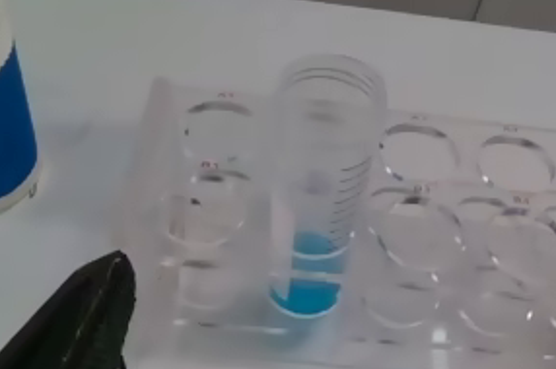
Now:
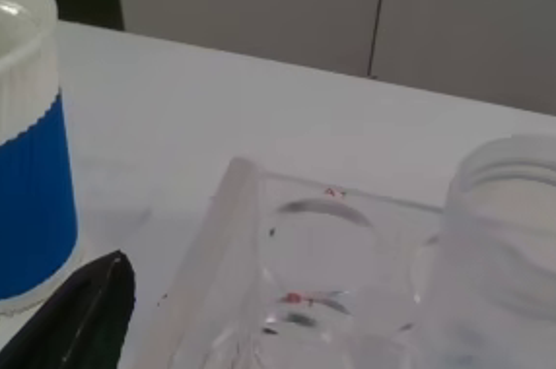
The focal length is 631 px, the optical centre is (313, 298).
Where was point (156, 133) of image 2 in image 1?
[81, 56]
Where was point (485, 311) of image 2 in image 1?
[306, 153]
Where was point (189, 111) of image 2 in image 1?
[105, 34]
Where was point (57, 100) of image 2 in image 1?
[12, 41]
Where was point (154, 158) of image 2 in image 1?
[84, 78]
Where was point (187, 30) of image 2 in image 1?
out of view
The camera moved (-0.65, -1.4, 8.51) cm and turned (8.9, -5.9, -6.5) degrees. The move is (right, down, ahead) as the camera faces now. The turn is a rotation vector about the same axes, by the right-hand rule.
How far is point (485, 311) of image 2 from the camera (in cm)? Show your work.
Match in image 1: (306, 153)
Lens distortion: small
Corrected for the turn = (306, 153) rotated by (-8.9, 5.9, 6.5) degrees = (381, 257)
Parallax in x = 381 − 485 = -104 px
Pixels from centre = 381 − 313 = 68 px
Depth = (focal length × move right − pixels from centre × move ahead) ÷ parallax = (631 × (-0.65) − 68 × 8.51) ÷ (-104) = (-410.15 − 578.68) ÷ (-104) = -988.83 ÷ (-104) = 9.5 cm
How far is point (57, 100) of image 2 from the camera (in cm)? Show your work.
Match in image 1: (12, 41)
Lens distortion: small
Corrected for the turn = (12, 41) rotated by (-8.9, 5.9, 6.5) degrees = (124, 131)
Parallax in x = 124 − 57 = 67 px
Pixels from centre = 124 − 313 = -189 px
Depth = (focal length × move right − pixels from centre × move ahead) ÷ parallax = (631 × (-0.65) − (-189) × 8.51) ÷ 67 = (-410.15 − (-1608.39)) ÷ 67 = 1198.24 ÷ 67 = 17.9 cm
